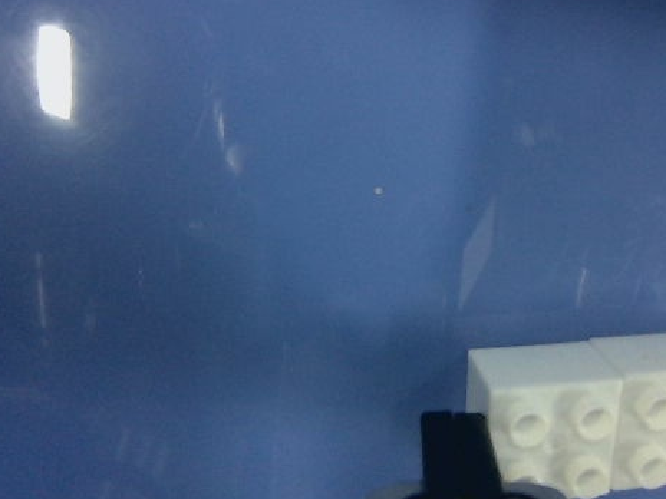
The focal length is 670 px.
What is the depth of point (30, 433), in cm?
15.4
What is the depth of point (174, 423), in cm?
15.9
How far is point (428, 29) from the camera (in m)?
0.143
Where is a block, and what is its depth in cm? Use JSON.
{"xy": [547, 399], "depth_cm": 14.7}
